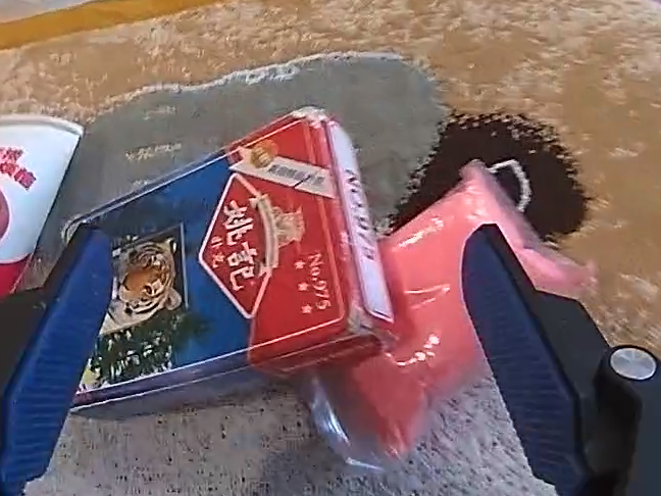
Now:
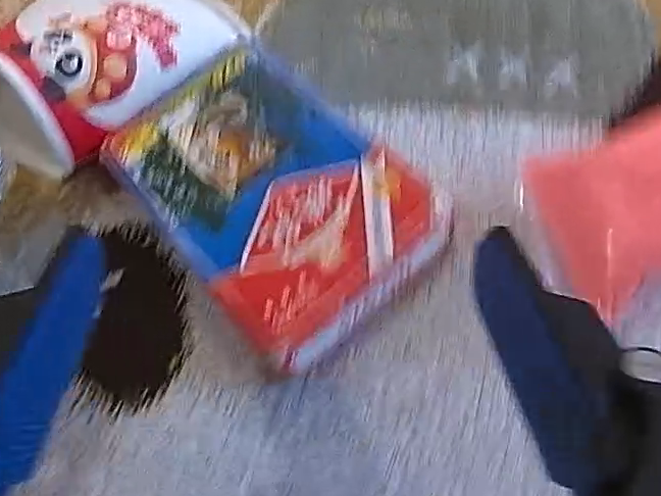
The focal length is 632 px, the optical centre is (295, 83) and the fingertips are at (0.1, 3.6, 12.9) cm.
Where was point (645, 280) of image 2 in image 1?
[438, 398]
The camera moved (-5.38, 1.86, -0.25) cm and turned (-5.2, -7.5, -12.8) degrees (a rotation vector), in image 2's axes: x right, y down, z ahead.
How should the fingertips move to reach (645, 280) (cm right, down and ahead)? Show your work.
Same point in image 1: (438, 398)
Lens distortion: too large to triangulate
Depth by eye ≈ 13.7 cm
Right of the camera ≈ 8.9 cm
Down from the camera ≈ 5.0 cm
Offset = (right, down, depth) − fingertips = (8.9, 5.0, 13.7) − (0.1, 3.6, 12.9) = (8.8, 1.4, 0.8) cm
Would closing now pinch that exact spot? no
